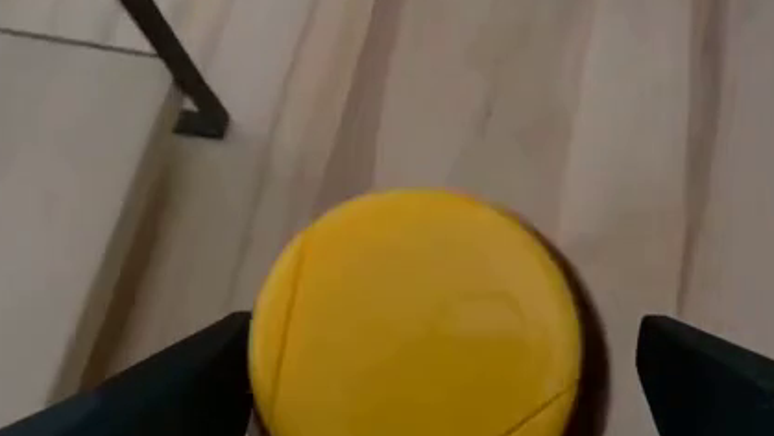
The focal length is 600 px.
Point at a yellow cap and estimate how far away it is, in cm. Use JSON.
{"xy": [414, 333], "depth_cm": 8.4}
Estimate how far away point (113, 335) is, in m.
0.227
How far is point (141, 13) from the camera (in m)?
0.180
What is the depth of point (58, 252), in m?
0.191
